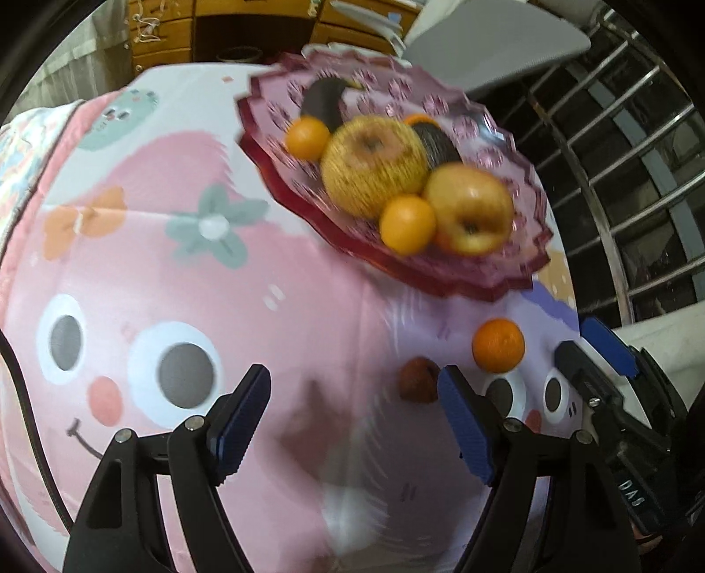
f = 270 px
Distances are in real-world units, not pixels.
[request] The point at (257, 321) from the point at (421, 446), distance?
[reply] 14.3 centimeters
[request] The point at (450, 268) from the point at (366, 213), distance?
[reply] 6.0 centimeters
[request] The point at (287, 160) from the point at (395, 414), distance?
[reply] 18.3 centimeters
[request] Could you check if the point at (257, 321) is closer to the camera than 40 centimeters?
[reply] Yep
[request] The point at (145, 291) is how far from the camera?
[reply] 14.3 centimeters
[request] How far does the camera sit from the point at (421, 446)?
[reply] 17.0 centimeters
